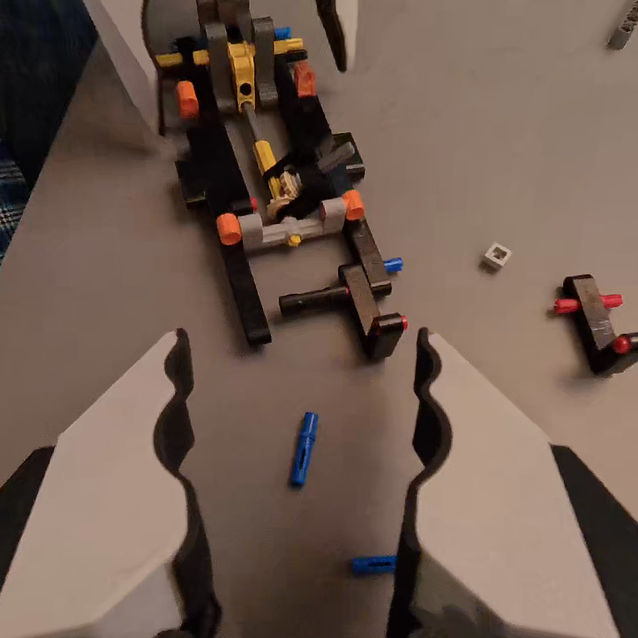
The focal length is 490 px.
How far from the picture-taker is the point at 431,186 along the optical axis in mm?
216

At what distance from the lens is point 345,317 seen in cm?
18.5

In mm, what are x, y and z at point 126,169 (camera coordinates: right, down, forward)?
(-83, -62, 217)

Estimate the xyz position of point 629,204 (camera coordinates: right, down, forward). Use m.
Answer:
(0.127, -0.045, 0.213)

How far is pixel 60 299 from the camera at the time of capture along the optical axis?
186mm

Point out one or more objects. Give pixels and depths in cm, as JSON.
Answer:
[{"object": "long dark grey beam", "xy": [637, 8], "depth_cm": 26.0}, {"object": "loose blue plastic pin", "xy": [303, 447], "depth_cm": 15.5}]

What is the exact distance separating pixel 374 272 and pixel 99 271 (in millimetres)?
107

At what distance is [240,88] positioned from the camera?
0.22 meters

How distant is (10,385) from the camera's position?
0.17 meters

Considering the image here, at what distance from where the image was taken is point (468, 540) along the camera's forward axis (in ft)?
0.23

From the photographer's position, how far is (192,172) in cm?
20.4

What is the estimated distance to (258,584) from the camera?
13.9cm
